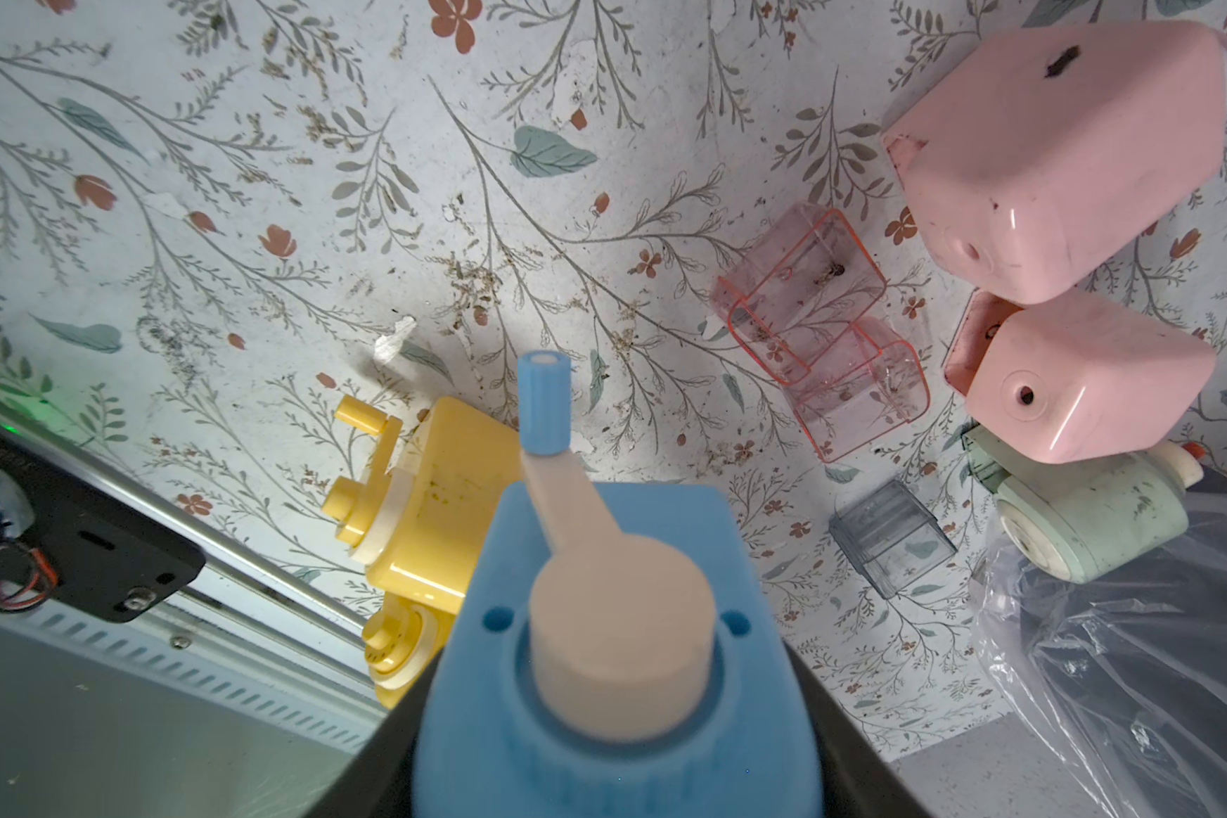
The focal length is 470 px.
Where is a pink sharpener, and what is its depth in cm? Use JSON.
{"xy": [1068, 133], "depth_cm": 13.7}
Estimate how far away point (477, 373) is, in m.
0.23
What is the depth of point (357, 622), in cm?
31.4
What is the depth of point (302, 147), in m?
0.17
